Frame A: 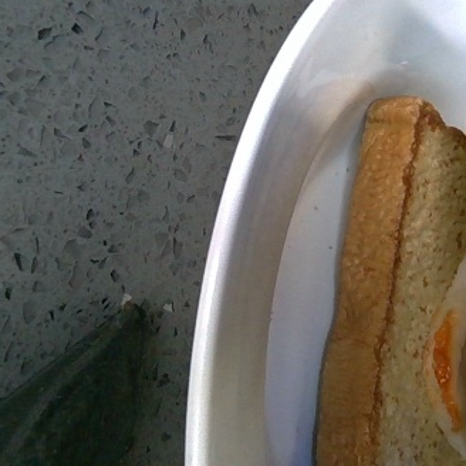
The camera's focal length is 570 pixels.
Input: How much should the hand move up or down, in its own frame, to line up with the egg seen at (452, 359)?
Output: 43 mm down in the wrist view.
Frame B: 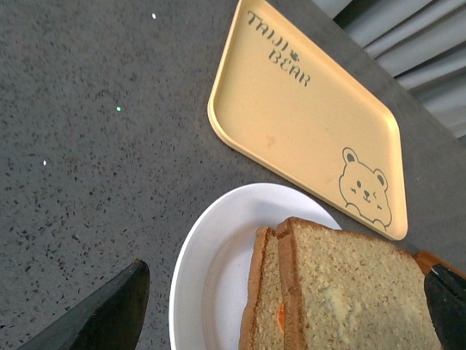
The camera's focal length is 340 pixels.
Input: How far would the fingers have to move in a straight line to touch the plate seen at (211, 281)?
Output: About 159 mm from the plate seen at (211, 281).
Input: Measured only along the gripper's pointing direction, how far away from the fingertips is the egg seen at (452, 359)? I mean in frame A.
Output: Looks like 35 mm.
